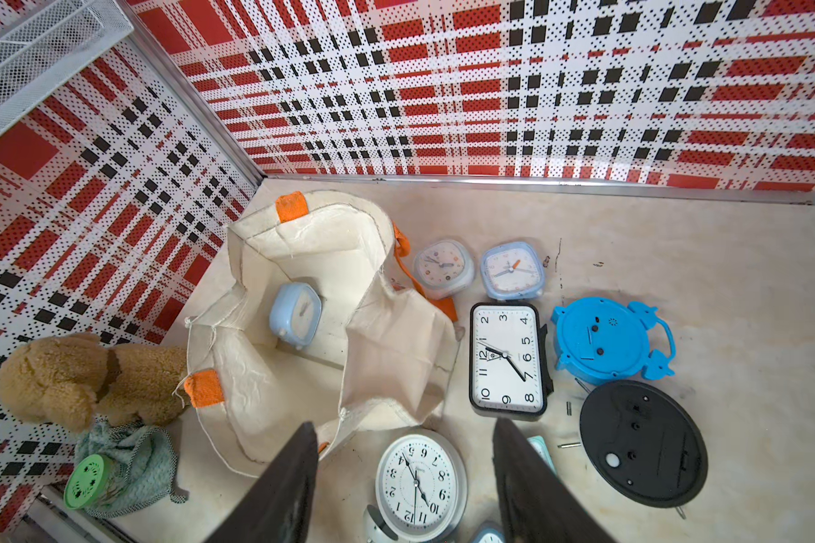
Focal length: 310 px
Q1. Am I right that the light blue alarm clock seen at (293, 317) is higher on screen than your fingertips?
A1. Yes.

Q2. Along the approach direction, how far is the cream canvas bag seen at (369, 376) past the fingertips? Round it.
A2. Roughly 0.17 m ahead of the tips.

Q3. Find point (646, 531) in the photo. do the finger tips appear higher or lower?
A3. In the photo, the finger tips appear higher than point (646, 531).

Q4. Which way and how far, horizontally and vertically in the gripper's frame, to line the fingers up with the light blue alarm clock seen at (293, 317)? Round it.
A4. Go 0.18 m to the left and 0.21 m down.

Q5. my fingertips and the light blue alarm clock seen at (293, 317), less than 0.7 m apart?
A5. Yes

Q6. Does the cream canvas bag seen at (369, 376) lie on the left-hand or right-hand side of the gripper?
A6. Confirmed: left.

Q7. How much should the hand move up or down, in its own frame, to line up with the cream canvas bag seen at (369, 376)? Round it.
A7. The gripper's vertical error to the cream canvas bag seen at (369, 376), expressed in its own frame, is 0.15 m down.

